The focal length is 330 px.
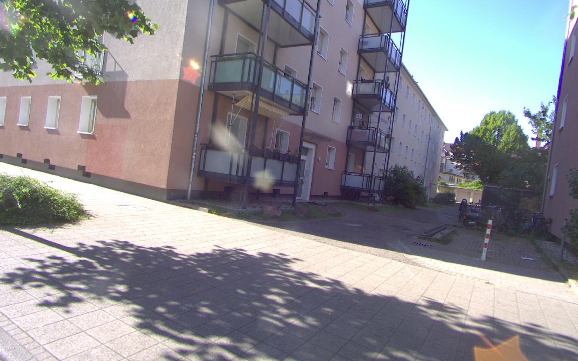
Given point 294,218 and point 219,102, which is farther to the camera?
point 219,102

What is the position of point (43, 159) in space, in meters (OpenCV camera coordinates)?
(-10.58, -0.87, 14.82)

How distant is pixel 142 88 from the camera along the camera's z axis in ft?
36.9

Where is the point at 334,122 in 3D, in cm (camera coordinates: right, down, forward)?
(270, -327, 1950)

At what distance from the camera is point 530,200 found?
54.6 ft

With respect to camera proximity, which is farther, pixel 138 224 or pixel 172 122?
pixel 172 122

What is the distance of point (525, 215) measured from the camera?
694 inches

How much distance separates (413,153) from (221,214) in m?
34.2

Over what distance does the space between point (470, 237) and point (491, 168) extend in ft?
116

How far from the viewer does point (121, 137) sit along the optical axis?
1178 cm

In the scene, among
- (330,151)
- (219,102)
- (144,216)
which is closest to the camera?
(144,216)

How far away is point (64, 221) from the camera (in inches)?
261

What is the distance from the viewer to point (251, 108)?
1185cm

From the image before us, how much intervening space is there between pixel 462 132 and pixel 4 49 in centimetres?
5190

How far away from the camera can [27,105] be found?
54.6 ft

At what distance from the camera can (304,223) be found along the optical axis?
10455 millimetres

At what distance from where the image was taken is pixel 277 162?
12091 mm

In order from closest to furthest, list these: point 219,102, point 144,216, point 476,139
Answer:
point 144,216, point 219,102, point 476,139

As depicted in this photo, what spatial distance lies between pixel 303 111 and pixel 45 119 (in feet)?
37.3

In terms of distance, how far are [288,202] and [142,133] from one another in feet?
23.4

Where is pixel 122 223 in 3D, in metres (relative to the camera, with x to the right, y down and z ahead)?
(-3.55, 0.88, 7.26)

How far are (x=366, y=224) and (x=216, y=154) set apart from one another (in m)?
5.79
